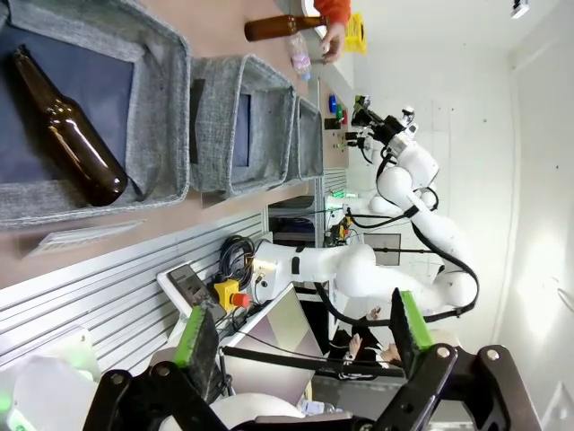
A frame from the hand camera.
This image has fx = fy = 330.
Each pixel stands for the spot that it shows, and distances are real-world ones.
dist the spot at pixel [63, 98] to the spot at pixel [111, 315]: 0.41 m
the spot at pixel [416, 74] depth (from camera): 3.11 m
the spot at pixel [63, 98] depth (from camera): 0.24 m
